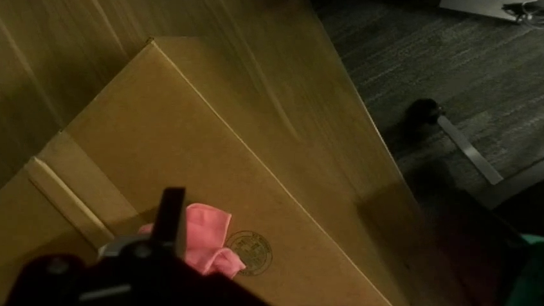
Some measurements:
Give the pixel coordinates of a pink garment. column 206, row 227
Give the depth of the surface at column 409, row 74 relative to the camera. Measure in inches. 57.7
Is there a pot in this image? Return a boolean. False
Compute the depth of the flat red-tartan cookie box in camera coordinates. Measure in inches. No flat red-tartan cookie box visible.
Where in the image can you see the box? column 197, row 143
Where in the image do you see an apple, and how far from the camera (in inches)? No apple in view.
